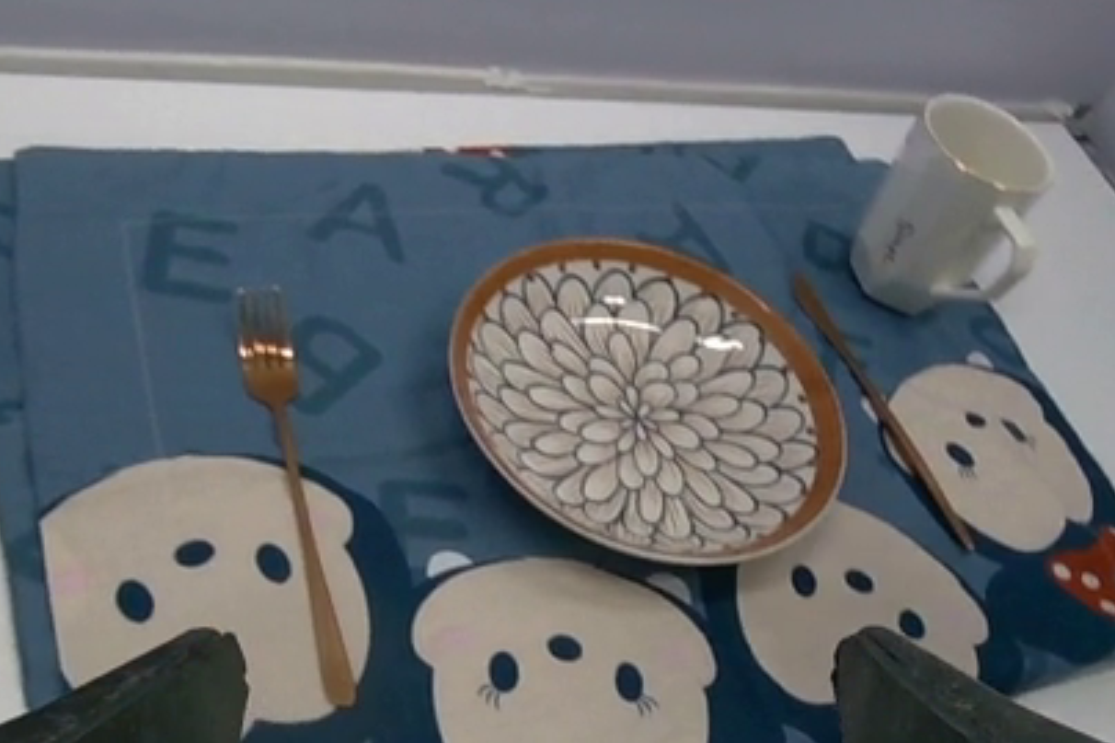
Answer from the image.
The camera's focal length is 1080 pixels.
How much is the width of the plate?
~203 millimeters
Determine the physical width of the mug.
~99 millimeters
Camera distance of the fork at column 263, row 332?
~519 millimeters
